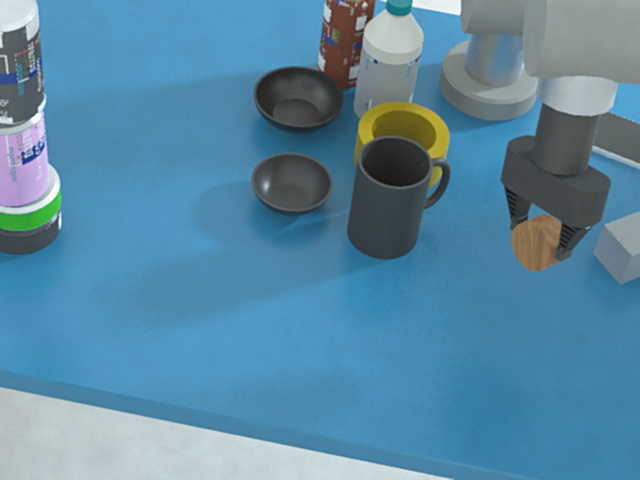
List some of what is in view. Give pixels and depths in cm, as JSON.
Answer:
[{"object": "bottle", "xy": [389, 58], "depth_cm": 150.0}, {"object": "bowl", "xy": [298, 99], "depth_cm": 159.3}]

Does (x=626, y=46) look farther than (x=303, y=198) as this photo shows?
No

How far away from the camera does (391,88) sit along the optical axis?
1.534 metres

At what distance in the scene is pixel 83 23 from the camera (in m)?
1.659

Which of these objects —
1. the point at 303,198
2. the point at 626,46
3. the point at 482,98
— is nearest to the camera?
the point at 626,46

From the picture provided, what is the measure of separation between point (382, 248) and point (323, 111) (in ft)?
0.775

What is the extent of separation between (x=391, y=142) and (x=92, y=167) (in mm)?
348

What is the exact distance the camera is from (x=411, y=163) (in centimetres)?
142.2

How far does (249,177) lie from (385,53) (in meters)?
0.211

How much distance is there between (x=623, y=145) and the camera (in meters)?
1.584

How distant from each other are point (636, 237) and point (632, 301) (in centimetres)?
7.0

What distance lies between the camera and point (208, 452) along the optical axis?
6.799ft

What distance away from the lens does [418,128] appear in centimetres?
154.4

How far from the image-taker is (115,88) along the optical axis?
62.31 inches

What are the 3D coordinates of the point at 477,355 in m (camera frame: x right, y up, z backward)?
(0.164, -0.120, -1.358)

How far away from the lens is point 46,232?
4.541ft

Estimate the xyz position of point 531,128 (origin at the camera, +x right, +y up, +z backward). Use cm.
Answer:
(26.0, 13.7, -160.2)

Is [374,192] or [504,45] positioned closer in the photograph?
[374,192]
